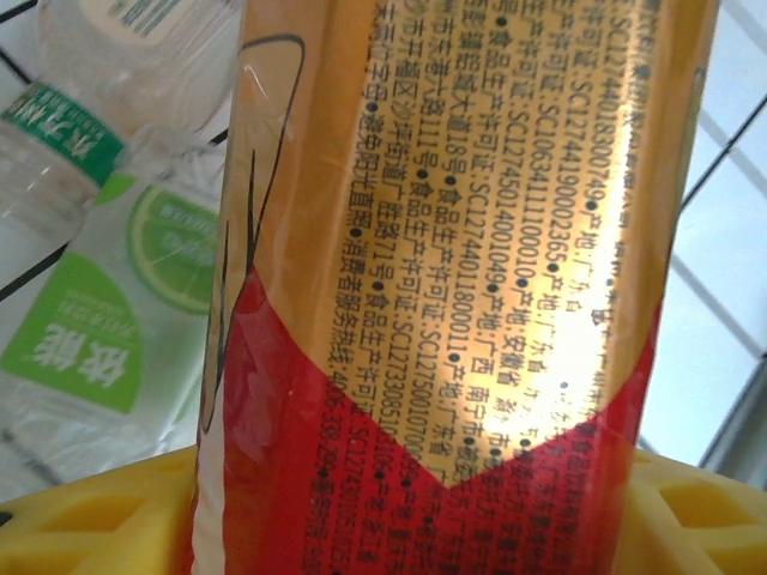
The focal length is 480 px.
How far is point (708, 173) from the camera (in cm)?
30.5
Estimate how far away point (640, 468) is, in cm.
7.7
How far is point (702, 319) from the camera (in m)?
0.280
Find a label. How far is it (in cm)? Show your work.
Pixel: (43, 113)
Edge pixels: (52, 150), (82, 107)
Size in the image = √((82 − 52)² + (150 − 107)²) = 52 px
Real size ≈ 1.9 cm
Depth = focal length × real size / size in the image = 480 × 1.9 / 52 = 17.5 cm
